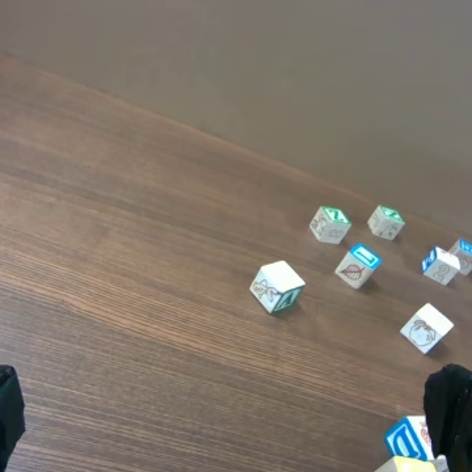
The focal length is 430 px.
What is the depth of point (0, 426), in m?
0.087
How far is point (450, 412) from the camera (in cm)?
8.9
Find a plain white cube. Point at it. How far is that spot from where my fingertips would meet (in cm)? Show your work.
Where the fingertips would meet: pixel (227, 388), depth ≈ 9.5 cm
Plain white cube: pixel (278, 283), depth ≈ 35.3 cm
Forward = object depth − fingertip depth = 35.3 − 9.5 = 25.8 cm
Right of the fingertips ≈ 3.9 cm
Down from the fingertips ≈ 0.5 cm
Distance = √(forward² + right² + down²) = √(25.8² + 3.9² + 0.5²) = 26.1 cm
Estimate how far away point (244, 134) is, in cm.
61.1
